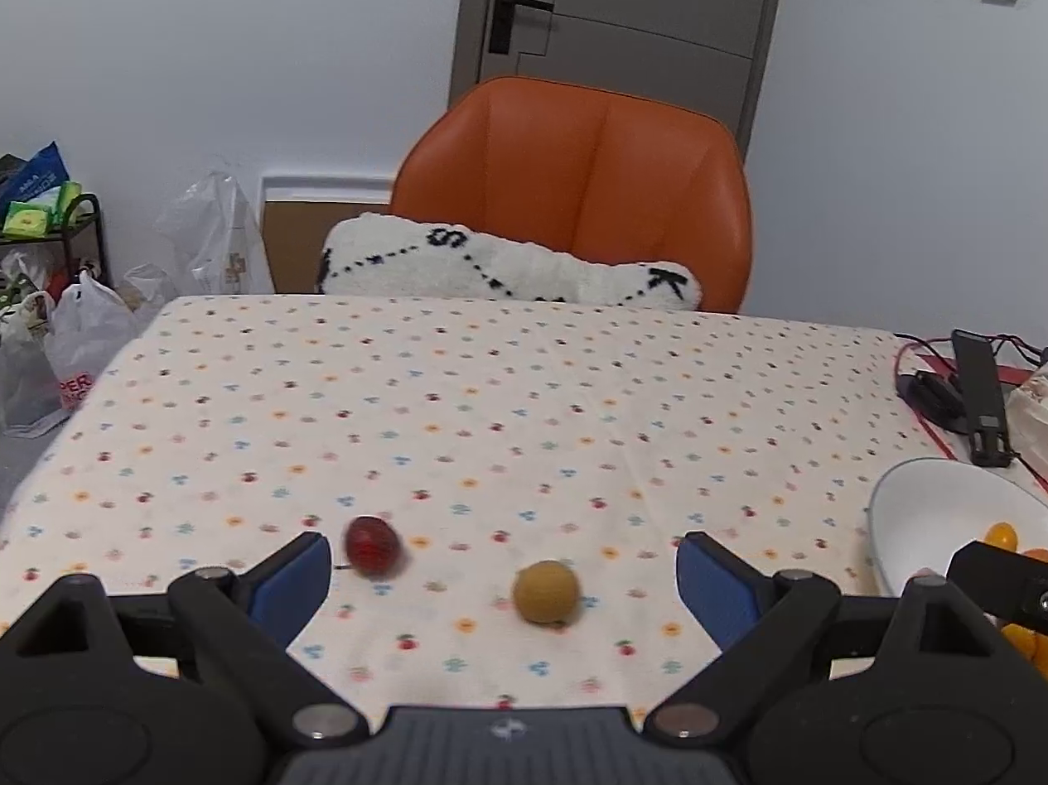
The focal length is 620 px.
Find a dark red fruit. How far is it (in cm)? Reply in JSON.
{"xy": [372, 545], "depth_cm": 24.5}
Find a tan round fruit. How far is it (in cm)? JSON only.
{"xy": [547, 590], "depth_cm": 23.7}
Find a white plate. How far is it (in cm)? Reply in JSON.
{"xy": [934, 504], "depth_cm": 30.2}
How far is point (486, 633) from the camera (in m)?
0.236
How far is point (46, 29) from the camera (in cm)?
111.5
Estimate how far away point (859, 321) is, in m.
1.220
